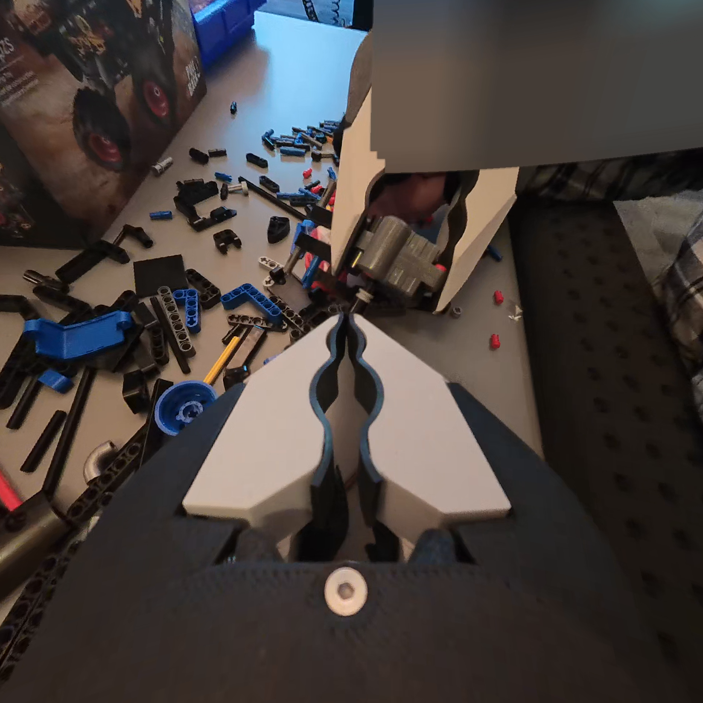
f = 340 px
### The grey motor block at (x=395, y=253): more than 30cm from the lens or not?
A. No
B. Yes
A

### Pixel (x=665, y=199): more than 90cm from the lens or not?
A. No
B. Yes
B

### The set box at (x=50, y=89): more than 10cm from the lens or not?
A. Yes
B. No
A

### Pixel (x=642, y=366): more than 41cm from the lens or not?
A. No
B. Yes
A

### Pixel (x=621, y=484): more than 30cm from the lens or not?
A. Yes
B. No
B

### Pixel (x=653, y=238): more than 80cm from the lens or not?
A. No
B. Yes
B

